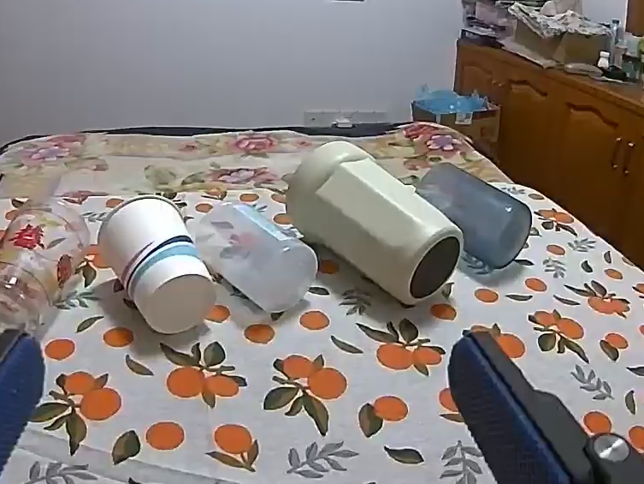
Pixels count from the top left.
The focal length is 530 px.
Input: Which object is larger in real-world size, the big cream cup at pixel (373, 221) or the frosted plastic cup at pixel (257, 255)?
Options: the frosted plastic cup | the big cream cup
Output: the big cream cup
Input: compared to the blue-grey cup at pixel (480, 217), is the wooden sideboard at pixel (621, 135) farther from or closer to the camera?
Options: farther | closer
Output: farther
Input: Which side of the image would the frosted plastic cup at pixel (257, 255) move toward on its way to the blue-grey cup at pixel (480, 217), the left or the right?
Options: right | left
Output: right
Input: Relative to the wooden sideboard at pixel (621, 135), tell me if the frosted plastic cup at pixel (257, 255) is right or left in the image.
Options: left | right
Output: left
